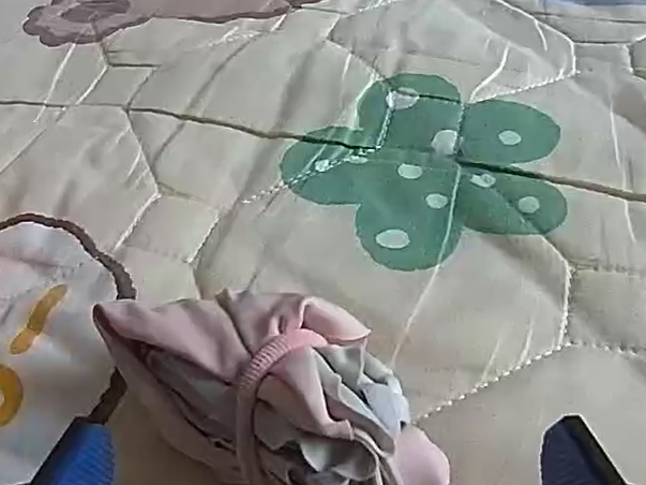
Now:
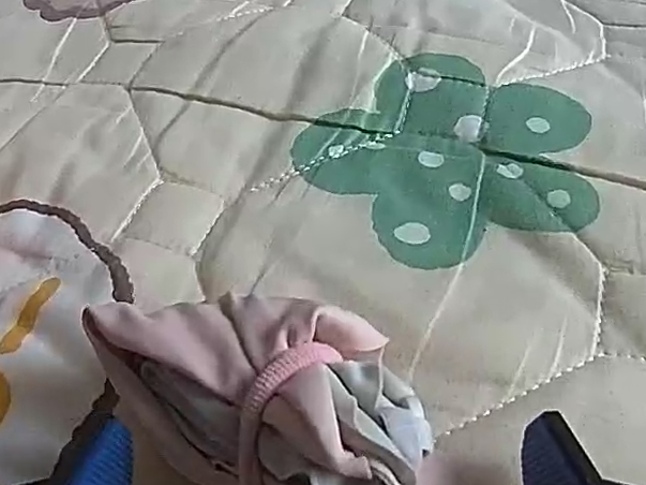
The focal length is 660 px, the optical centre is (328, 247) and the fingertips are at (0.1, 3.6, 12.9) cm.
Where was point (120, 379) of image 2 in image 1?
[128, 368]
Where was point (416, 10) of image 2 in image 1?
[396, 32]
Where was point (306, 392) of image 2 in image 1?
[296, 370]
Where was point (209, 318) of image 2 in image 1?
[208, 310]
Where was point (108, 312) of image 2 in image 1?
[117, 308]
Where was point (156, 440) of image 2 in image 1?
[159, 423]
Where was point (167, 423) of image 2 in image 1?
[170, 406]
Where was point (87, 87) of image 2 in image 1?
[86, 108]
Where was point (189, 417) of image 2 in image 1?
[190, 400]
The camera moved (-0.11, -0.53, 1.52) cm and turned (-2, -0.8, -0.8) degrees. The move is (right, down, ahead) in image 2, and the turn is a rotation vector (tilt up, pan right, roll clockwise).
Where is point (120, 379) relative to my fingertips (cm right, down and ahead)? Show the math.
Same point in image 1: (128, 368)
Lens distortion: small
With the camera's turn undone = (128, 368) rotated by (2, 0.8, 0.8) degrees = (138, 341)
Disparity in y = 341 - 379 = -38 px
Pixels from centre = 341 - 247 = 94 px
Depth = (focal length × move down - pixels from centre × move ahead) / disparity = (660 × (-0.53) - 94 × 1.52) / (-38) = (-349.8 - 142.88) / (-38) = -492.68 / (-38) = 13.0 cm
Right of the camera ≈ -4.3 cm
Down from the camera ≈ 2.7 cm
Offset = (right, down, depth) - fingertips = (-4.3, 2.7, 13.0) - (0.1, 3.6, 12.9) = (-4.4, -0.9, 0.1) cm
Between the fingers? maybe
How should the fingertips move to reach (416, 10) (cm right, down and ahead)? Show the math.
Same point in image 1: (396, 32)
Lens distortion: too large to triangulate
Depth by eye ≈ 25.9 cm
Right of the camera ≈ 3.6 cm
Down from the camera ≈ -9.8 cm
Offset = (right, down, depth) - fingertips = (3.6, -9.8, 25.9) - (0.1, 3.6, 12.9) = (3.5, -13.4, 13.0) cm
Between the fingers? no
